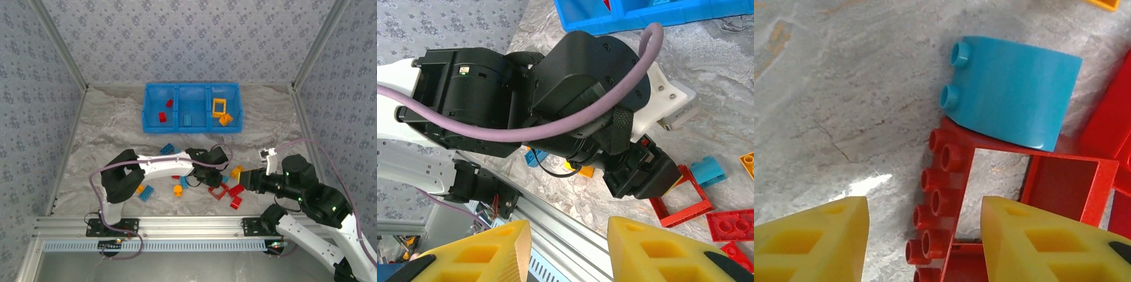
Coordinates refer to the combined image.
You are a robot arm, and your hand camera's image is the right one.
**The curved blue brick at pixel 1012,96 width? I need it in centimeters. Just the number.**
4.0

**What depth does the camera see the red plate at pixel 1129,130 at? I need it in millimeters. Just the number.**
115

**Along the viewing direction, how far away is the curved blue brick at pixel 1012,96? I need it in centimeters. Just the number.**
9.5

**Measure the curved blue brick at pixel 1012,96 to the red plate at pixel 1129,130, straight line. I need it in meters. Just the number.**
0.057

